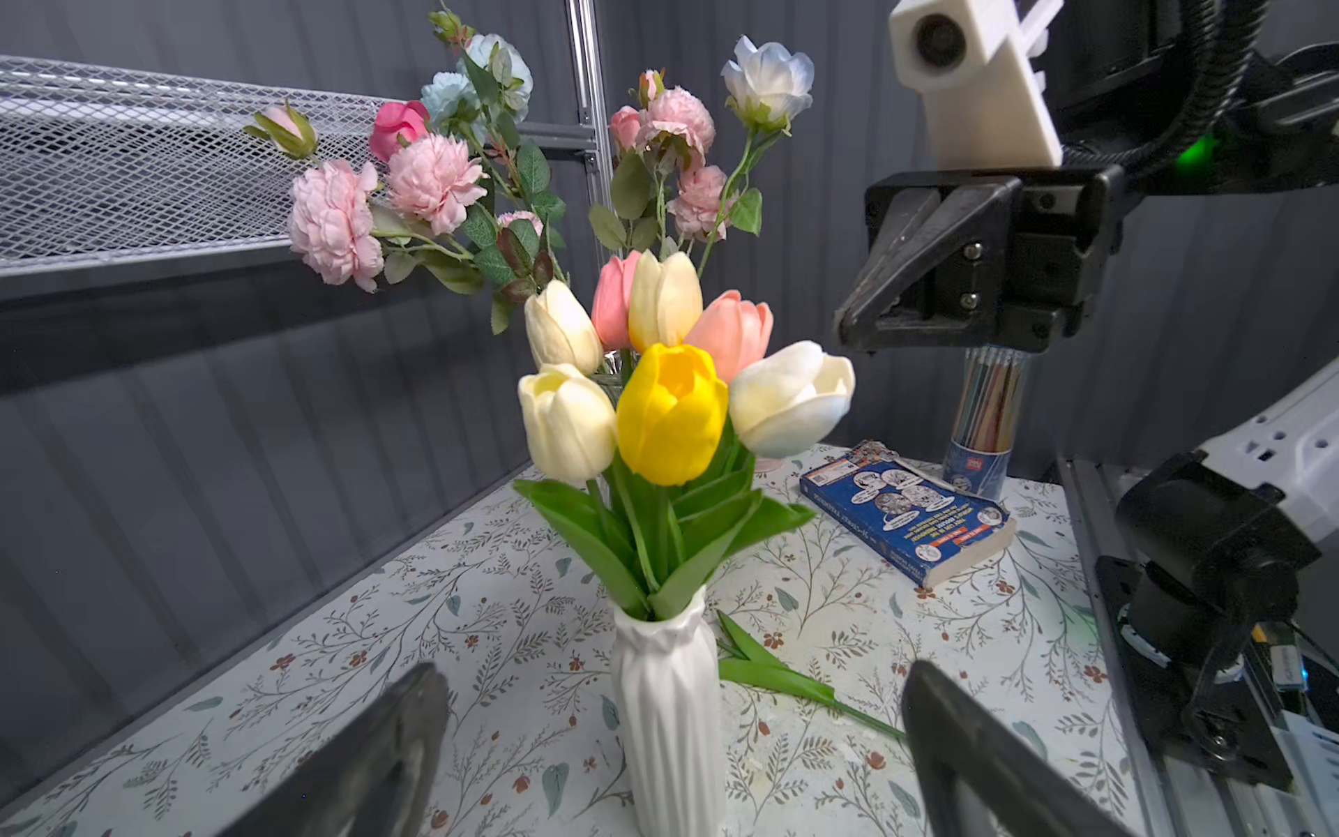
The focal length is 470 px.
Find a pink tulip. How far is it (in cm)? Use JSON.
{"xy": [616, 274], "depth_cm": 23.0}
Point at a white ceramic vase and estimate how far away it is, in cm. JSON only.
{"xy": [667, 681], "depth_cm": 23.6}
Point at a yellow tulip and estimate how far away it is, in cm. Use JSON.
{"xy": [676, 396], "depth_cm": 13.5}
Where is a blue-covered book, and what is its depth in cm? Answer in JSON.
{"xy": [936, 530], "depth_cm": 49.8}
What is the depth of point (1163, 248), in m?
0.52
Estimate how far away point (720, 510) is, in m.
0.18
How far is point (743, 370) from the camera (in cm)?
16.4
